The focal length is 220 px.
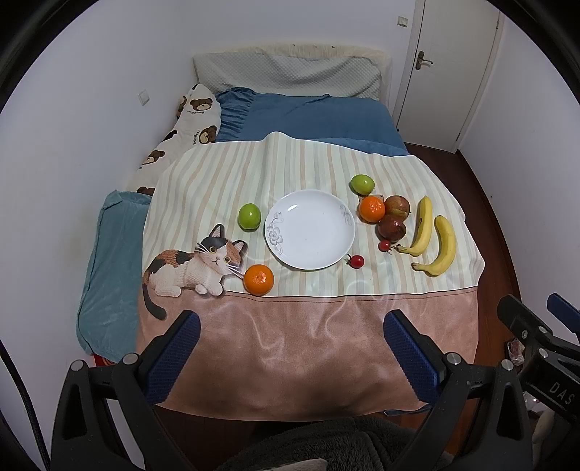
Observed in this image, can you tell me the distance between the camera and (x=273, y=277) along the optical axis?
41.8 cm

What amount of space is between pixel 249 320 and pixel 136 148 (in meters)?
1.058

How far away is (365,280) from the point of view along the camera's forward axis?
0.417 metres

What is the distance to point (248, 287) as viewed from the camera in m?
0.400

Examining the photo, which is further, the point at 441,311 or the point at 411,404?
the point at 441,311

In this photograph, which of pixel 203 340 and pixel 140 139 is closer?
pixel 203 340

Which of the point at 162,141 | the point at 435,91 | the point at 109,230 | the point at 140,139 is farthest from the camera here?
the point at 435,91

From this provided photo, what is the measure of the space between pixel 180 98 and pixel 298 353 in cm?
159.5

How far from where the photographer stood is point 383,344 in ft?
1.147

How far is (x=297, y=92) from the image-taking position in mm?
1376

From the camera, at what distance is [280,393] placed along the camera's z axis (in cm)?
31.9

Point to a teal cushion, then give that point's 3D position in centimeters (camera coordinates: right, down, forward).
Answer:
(109, 268), at (-70.1, 9.9, 63.6)

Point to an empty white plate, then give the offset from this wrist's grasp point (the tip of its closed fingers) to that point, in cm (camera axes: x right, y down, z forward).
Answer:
(310, 230), offset (4.4, -6.2, 35.3)

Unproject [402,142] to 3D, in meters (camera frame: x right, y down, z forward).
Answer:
(0.655, -0.589, 1.082)

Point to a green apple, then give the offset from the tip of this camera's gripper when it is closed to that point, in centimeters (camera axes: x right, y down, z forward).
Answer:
(249, 216), offset (-8.5, -9.0, 32.2)

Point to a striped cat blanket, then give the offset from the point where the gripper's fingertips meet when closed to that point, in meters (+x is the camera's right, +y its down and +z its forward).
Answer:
(232, 170), offset (-0.150, -0.222, 0.405)

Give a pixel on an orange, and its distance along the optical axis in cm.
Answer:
(258,279), 39.9 cm

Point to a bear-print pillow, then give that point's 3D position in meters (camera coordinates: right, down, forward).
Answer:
[192,120], at (-0.583, -0.732, 1.072)

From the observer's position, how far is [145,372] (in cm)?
5.9

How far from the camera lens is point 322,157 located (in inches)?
22.02

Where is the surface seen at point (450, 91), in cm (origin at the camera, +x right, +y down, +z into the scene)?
(135.0, -128.3, 114.6)

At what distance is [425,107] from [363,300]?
190.1 cm

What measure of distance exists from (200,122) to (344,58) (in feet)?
3.546
